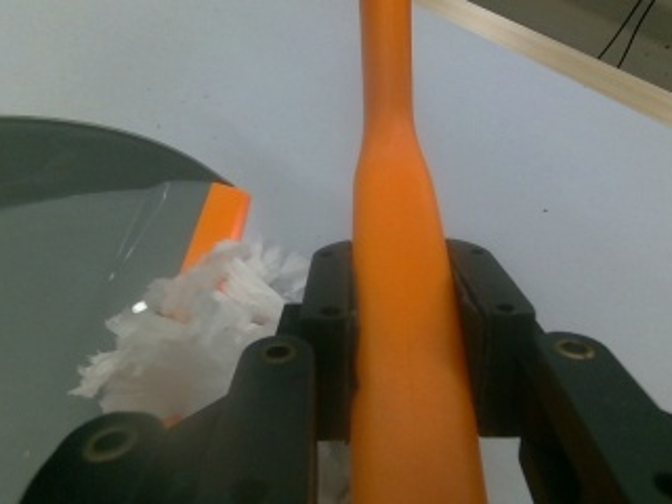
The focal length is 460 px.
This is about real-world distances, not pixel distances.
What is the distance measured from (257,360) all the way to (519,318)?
43mm

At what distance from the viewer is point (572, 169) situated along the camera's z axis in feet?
0.78

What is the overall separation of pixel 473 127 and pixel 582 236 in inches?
3.46

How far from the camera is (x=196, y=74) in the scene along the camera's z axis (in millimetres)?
263

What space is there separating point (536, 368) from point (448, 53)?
29.0cm

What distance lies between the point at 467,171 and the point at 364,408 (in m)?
0.18

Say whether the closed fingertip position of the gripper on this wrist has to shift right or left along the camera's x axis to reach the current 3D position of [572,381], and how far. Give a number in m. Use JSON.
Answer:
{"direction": "right", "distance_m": 0.018}

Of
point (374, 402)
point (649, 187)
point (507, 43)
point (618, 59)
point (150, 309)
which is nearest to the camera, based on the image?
point (374, 402)

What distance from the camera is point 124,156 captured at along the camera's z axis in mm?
195

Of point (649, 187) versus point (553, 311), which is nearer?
point (553, 311)

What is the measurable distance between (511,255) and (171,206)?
0.484 feet

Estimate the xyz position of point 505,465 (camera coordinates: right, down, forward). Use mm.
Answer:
(49, 61, 128)

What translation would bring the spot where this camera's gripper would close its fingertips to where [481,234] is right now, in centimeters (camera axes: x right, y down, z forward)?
(5.2, -1.4, 9.1)

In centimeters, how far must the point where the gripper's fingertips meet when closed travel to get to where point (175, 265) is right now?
9.8

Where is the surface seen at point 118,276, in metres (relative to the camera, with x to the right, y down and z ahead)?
(-0.080, 0.009, 0.172)

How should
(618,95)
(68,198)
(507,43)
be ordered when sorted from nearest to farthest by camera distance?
(68,198)
(618,95)
(507,43)

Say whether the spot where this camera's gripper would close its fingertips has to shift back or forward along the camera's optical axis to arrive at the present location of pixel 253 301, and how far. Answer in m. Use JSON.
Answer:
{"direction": "forward", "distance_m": 0.055}

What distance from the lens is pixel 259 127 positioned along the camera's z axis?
0.24 meters

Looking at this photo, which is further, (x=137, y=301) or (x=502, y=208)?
(x=502, y=208)

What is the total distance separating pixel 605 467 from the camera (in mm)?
47

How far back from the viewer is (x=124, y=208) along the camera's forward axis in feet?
0.63

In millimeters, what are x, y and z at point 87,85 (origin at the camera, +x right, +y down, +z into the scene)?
(-132, -89, 248)

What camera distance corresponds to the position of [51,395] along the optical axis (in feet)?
0.47

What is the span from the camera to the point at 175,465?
2.36 inches

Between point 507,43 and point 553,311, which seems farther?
point 507,43

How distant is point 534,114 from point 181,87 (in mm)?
205

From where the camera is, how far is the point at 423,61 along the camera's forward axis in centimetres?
29.8
